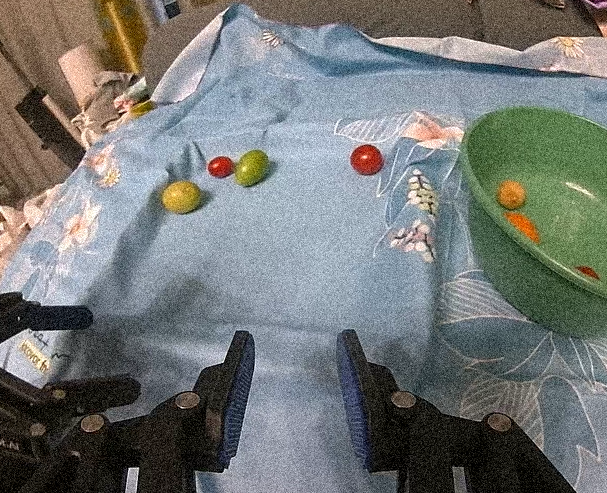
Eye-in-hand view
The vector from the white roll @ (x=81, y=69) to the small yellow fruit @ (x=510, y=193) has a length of 134.3 centimeters.
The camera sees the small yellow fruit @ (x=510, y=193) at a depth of 23.6 centimeters.
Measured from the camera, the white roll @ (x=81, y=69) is 86.9 centimeters away.
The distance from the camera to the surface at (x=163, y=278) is 27.8 centimeters.
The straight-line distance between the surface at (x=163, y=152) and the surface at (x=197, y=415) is 42.6 centimeters.
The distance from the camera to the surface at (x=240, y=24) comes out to 54.0 centimeters.
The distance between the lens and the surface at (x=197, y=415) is 7.1 centimeters.
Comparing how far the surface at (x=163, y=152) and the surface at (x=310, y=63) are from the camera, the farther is the surface at (x=310, y=63).
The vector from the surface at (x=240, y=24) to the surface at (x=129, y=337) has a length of 61.3 centimeters.
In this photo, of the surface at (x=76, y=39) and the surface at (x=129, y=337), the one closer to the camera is the surface at (x=129, y=337).
